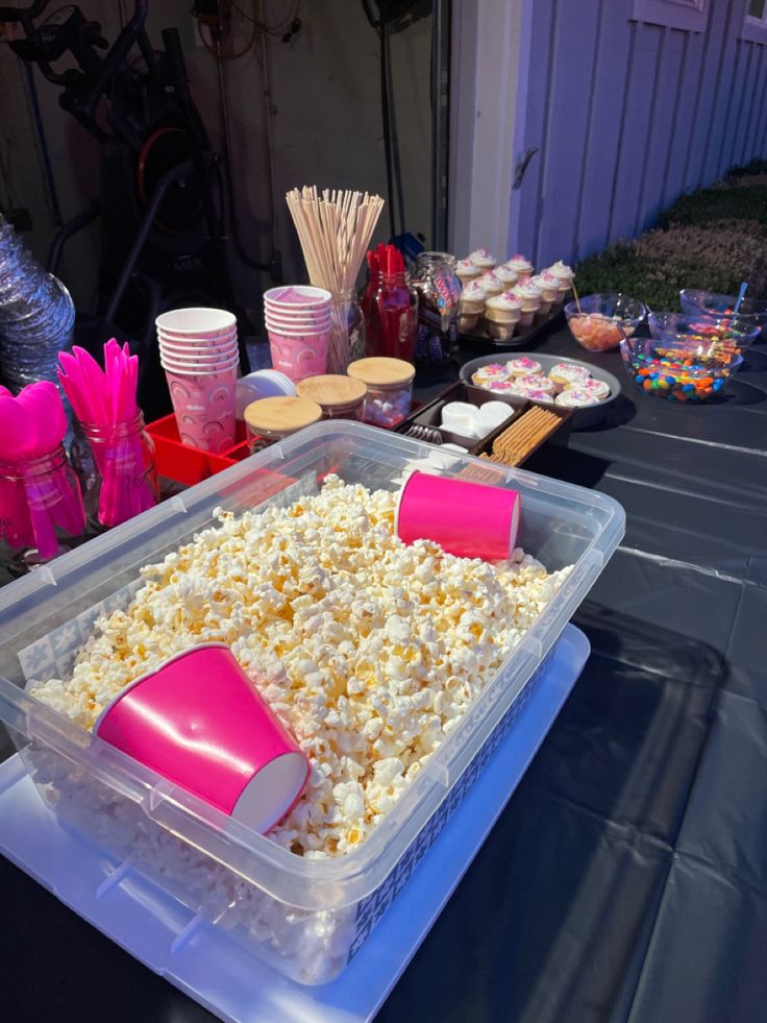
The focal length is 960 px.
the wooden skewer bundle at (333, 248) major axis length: 229 millimetres
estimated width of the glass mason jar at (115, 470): 77 millimetres
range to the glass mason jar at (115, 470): 931 millimetres
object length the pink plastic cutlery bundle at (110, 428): 168 millimetres
